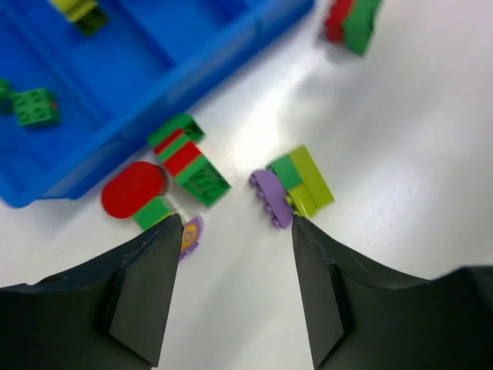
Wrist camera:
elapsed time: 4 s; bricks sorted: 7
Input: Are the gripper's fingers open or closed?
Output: Open
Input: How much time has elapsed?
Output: 4 seconds
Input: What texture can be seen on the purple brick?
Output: It has rounded studs sticking out along one side.
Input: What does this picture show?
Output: A black two-fingered gripper is above a white surface with colourful toy bricks and part of a blue tray holding a few more.
Input: Looking at this frame, how far are the fingertips from the small green studded brick at pixel (35, 106)? Measure in centimeters. Roughly is fine. Answer in JSON.
Output: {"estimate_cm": 26}
